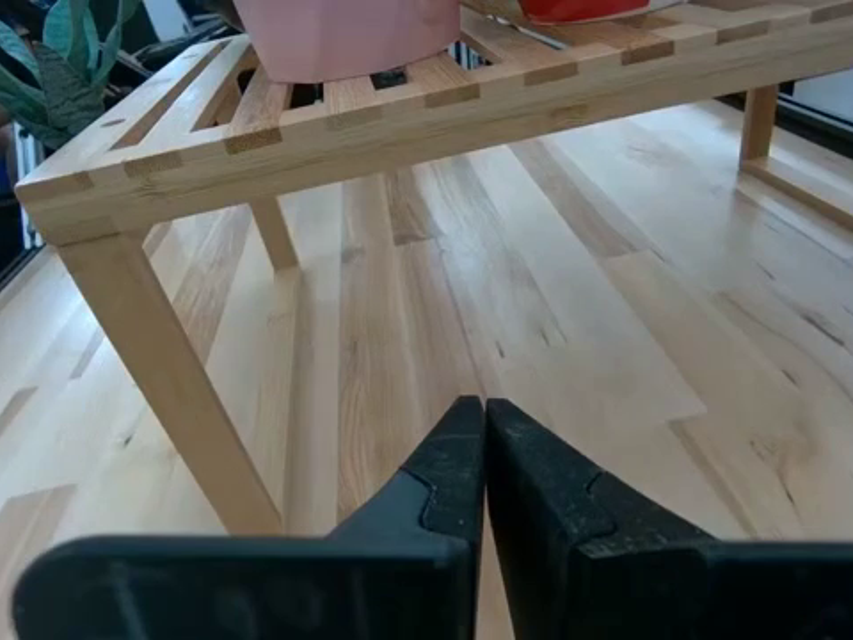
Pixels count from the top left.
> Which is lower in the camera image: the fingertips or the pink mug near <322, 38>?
the fingertips
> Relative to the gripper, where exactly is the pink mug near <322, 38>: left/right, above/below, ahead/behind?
1.9 in left / 3.1 in up / 4.6 in forward
